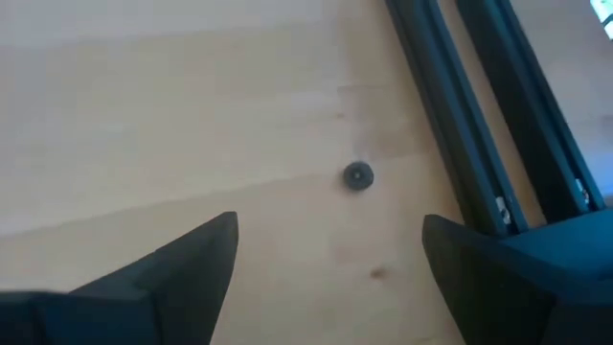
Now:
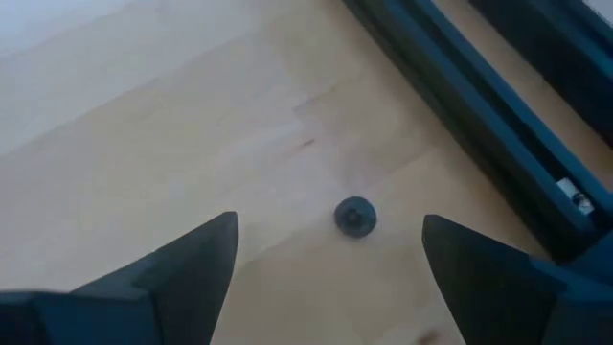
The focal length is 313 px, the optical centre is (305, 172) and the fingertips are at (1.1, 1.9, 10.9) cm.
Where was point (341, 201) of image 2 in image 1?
[351, 162]
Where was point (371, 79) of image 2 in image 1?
[395, 87]
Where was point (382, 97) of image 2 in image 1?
[399, 103]
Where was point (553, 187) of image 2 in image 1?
[492, 200]
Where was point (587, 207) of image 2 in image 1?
[507, 220]
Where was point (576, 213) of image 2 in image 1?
[499, 220]
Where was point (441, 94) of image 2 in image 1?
[440, 115]
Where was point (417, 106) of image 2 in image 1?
[420, 118]
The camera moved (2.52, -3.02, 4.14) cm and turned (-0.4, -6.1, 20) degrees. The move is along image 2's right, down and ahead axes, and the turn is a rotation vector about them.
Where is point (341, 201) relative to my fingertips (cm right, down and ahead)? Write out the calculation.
In image 1: (351, 162)
Lens distortion: small
With the camera's turn undone = (351, 162) rotated by (0.4, 6.1, -20) degrees = (378, 138)
Shift in y = 138 − 201 = -63 px
Pixels from centre = 138 − 172 = -34 px
Depth = (focal length × move down − pixels from centre × move ahead) ÷ shift = (313 × (-3.02) − (-34) × 4.14) ÷ (-63) = (-945.26 − (-140.76)) ÷ (-63) = -804.5 ÷ (-63) = 12.8 cm
Right of the camera = (x − centre x) × depth ÷ focal length = (341 − 305) × 12.8 ÷ 313 = 1.5 cm
Down from the camera = (y − centre y) × depth ÷ focal length = (201 − 172) × 12.8 ÷ 313 = 1.2 cm
From the fingertips = (right, down, depth) − fingertips = (1.5, 1.2, 12.8) − (1.1, 1.9, 10.9) = (0.4, -0.7, 1.9) cm
Is that point where the fingertips would close? no
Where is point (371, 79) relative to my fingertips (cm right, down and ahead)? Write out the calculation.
In image 1: (395, 87)
Lens distortion: small
With the camera's turn undone = (395, 87) rotated by (0.4, 6.1, -20) degrees = (395, 50)
Shift in y = 50 − 79 = -29 px
Pixels from centre = 50 − 172 = -122 px
Depth = (focal length × move down − pixels from centre × move ahead) ÷ shift = (313 × (-3.02) − (-122) × 4.14) ÷ (-29) = (-945.26 − (-505.08)) ÷ (-29) = -440.18 ÷ (-29) = 15.2 cm
Right of the camera = (x − centre x) × depth ÷ focal length = (371 − 305) × 15.2 ÷ 313 = 3.2 cm
Down from the camera = (y − centre y) × depth ÷ focal length = (79 − 172) × 15.2 ÷ 313 = -4.5 cm
From the fingertips = (right, down, depth) − fingertips = (3.2, -4.5, 15.2) − (1.1, 1.9, 10.9) = (2.1, -6.4, 4.3) cm
Is that point where the fingertips would close? no
